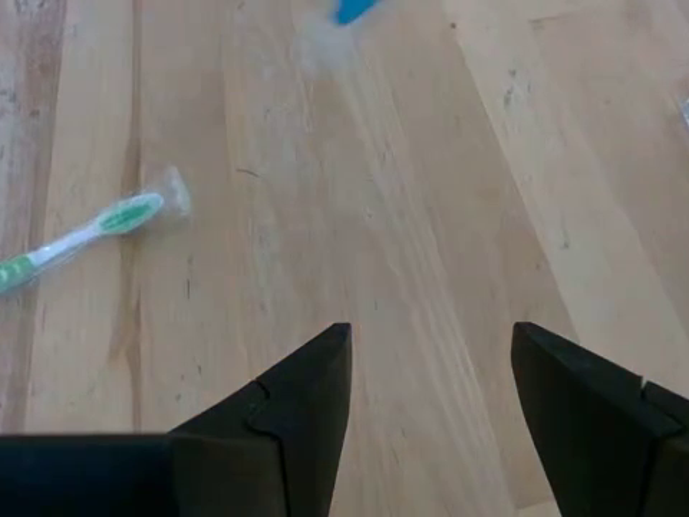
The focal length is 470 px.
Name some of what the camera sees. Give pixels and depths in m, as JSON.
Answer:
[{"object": "green toothbrush", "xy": [42, 259], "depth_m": 0.230}]

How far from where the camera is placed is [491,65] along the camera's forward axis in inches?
10.22

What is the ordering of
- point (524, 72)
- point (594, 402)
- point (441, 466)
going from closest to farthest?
point (594, 402) → point (441, 466) → point (524, 72)

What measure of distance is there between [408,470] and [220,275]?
0.12m

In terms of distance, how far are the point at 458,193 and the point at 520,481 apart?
0.430 ft

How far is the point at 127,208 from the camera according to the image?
0.23 metres

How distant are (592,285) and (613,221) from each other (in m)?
0.04

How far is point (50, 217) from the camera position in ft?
0.80

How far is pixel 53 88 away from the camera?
283mm

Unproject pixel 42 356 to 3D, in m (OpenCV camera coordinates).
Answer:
(-0.131, 0.043, 0.212)

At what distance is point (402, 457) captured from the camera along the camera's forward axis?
0.590 ft

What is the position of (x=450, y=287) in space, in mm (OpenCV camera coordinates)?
(48, 13, 207)

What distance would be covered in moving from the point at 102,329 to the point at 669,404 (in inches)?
8.55

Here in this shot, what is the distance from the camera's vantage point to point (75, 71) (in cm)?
28.7

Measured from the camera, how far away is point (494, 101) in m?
0.25

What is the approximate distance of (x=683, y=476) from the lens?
5.0cm

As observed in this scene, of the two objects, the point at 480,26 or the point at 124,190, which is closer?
the point at 124,190

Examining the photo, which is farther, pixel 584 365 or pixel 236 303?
pixel 236 303
